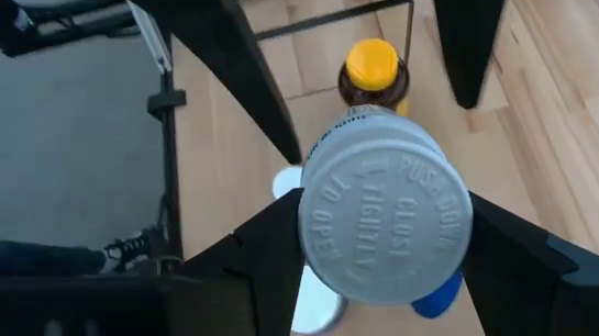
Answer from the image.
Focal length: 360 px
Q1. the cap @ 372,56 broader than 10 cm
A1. no

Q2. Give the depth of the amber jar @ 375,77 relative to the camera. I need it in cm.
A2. around 32.3 cm

